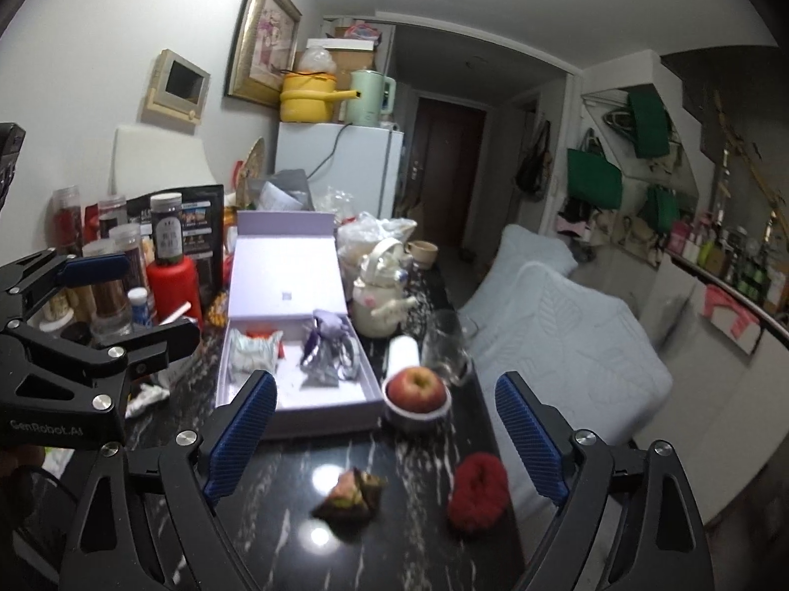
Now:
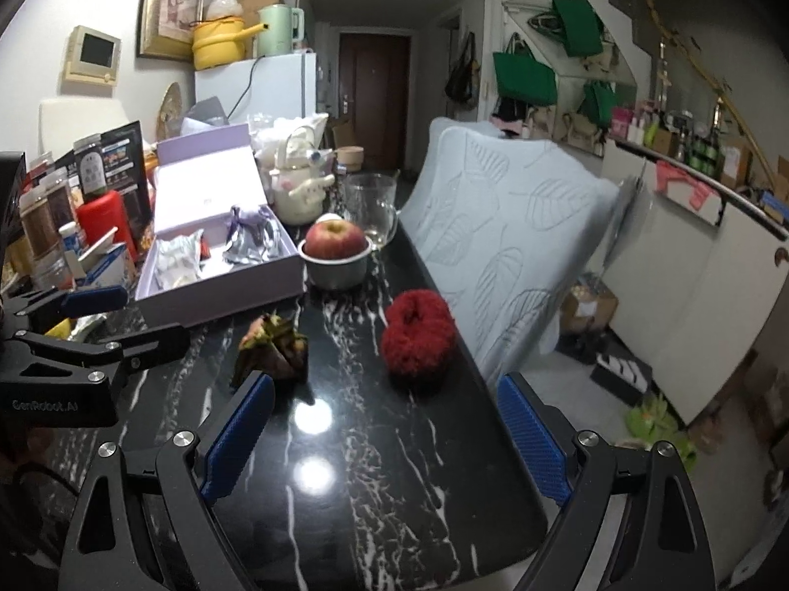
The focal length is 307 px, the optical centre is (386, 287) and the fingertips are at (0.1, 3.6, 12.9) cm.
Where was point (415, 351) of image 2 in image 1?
[475, 516]
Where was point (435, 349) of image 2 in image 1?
[491, 516]
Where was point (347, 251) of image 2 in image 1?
[429, 408]
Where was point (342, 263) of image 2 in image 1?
[423, 418]
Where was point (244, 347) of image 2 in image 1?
[337, 502]
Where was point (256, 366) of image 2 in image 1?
[344, 511]
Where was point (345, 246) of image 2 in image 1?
[428, 404]
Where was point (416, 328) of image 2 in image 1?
[479, 495]
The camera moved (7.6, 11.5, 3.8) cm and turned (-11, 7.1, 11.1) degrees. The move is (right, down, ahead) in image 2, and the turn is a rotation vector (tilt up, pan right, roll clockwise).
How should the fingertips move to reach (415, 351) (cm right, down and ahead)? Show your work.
In image 1: (475, 516)
Lens distortion: too large to triangulate
Depth by eye ≈ 26.0 cm
Right of the camera ≈ 2.5 cm
Down from the camera ≈ 5.6 cm
From the fingertips = (right, down, depth) - fingertips = (2.5, 5.6, 26.0) - (0.1, 3.6, 12.9) = (2.4, 2.0, 13.1) cm
Between the fingers? no
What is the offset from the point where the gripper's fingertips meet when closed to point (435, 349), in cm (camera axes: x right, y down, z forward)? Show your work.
In image 1: (491, 516)
Lens distortion: too large to triangulate
Depth by eye ≈ 26.3 cm
Right of the camera ≈ 4.3 cm
Down from the camera ≈ 5.5 cm
From the fingertips = (right, down, depth) - fingertips = (4.3, 5.5, 26.3) - (0.1, 3.6, 12.9) = (4.2, 1.9, 13.4) cm
Between the fingers? no
